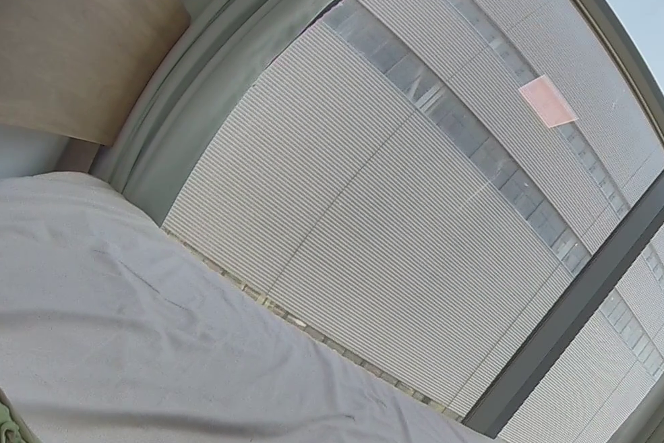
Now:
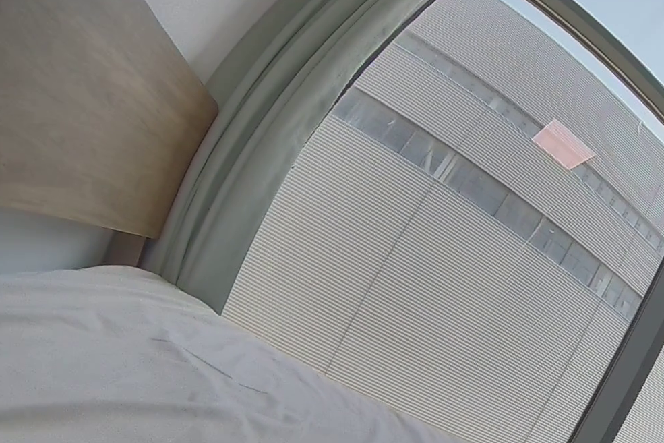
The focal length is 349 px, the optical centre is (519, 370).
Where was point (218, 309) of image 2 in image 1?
[159, 220]
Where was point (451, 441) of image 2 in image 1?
[364, 375]
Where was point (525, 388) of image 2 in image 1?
[449, 334]
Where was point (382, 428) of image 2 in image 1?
[296, 354]
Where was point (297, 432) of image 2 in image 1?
[210, 349]
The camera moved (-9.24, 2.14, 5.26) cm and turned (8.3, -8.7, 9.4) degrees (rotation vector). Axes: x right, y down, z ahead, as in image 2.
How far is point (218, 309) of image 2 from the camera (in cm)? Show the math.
Match in image 1: (159, 220)
Lens distortion: too large to triangulate
Depth by eye ≈ 74.4 cm
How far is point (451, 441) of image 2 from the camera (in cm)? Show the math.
Match in image 1: (364, 375)
Lens distortion: too large to triangulate
Depth by eye ≈ 96.1 cm
